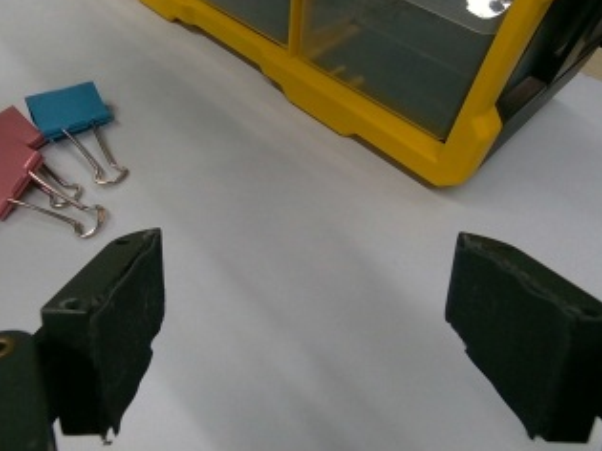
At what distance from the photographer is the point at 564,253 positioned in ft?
0.736

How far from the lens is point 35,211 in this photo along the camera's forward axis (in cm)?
21.8

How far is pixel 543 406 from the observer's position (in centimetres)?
7.4

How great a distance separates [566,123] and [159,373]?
0.295m

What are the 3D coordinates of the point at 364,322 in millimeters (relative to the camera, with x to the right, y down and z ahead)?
(28, 44, 194)

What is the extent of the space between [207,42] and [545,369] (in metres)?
0.325

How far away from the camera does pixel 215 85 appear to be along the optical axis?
0.961 ft

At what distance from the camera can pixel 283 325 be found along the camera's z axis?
0.190 m

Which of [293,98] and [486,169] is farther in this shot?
[293,98]

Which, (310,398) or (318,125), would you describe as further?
(318,125)

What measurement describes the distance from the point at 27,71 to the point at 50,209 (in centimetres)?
14.5

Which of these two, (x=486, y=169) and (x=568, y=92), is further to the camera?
(x=568, y=92)

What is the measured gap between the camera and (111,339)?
6.8 centimetres

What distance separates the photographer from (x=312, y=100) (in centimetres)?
26.9

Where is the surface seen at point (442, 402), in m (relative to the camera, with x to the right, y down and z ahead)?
(0.057, 0.072, 0.175)

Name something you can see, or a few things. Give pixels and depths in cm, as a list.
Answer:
- blue clip (69, 106): 24.4 cm

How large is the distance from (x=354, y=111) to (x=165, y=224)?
128mm

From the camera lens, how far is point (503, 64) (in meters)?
0.183
